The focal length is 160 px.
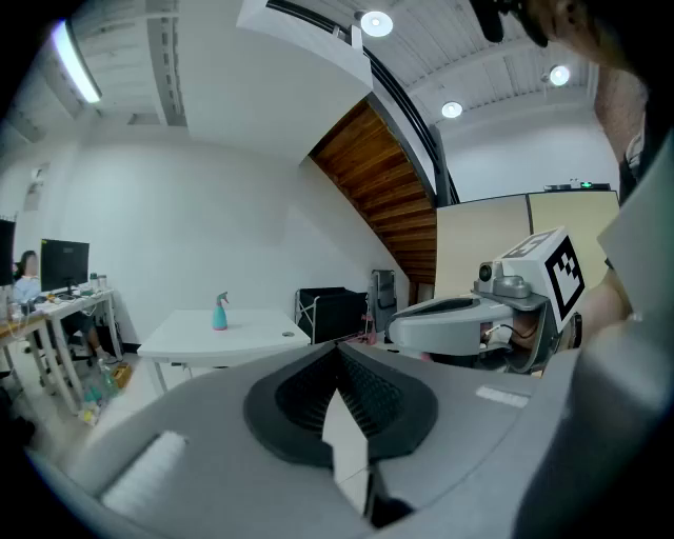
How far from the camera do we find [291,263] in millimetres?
1997

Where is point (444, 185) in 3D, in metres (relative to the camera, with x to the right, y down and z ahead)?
(1.374, -1.032, 1.651)

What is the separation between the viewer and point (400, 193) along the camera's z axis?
6.340 ft

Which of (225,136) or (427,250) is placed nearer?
(225,136)

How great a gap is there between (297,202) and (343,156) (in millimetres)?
903

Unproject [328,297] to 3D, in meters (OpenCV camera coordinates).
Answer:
(-0.092, 0.327, 1.670)

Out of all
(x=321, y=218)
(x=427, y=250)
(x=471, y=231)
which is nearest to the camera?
(x=471, y=231)

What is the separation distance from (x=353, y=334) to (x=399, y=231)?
195.5 cm

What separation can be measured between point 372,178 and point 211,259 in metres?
2.268

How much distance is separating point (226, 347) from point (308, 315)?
118.6 centimetres

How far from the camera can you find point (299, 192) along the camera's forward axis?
2.025 meters

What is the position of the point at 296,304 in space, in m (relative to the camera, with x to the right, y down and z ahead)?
(-0.525, 0.497, 2.005)

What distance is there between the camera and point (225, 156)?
4.696 feet

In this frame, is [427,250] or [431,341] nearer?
[431,341]

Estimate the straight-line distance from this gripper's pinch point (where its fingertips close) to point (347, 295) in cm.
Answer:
175.4

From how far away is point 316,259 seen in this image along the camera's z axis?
2206mm

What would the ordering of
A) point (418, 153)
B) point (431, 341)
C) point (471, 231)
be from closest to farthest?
point (431, 341)
point (471, 231)
point (418, 153)

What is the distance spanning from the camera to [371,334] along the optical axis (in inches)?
83.58

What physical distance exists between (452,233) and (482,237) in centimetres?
29.7

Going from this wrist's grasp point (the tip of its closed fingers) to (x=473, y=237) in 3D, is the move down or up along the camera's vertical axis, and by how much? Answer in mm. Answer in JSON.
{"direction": "up", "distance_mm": 322}

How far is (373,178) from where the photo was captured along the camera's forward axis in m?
2.026

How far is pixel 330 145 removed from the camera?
183.4 cm

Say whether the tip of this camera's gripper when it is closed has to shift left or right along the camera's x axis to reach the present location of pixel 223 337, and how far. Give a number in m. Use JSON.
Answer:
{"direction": "left", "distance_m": 0.558}

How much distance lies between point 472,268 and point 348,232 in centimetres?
180.8

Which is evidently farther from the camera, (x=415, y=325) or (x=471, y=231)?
(x=471, y=231)

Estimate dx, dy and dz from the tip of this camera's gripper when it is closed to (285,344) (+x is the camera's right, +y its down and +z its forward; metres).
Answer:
(-0.250, 0.321, 0.585)

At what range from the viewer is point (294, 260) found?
6.615 ft
